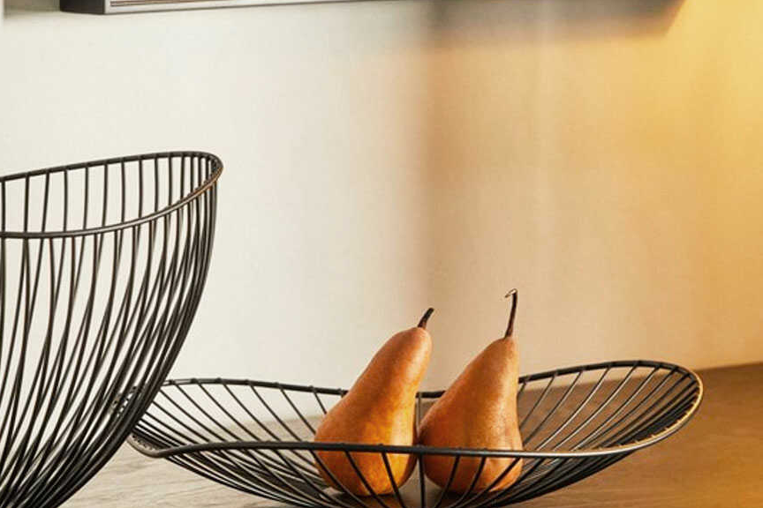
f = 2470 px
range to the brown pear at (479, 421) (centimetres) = 135
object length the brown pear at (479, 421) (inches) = 5
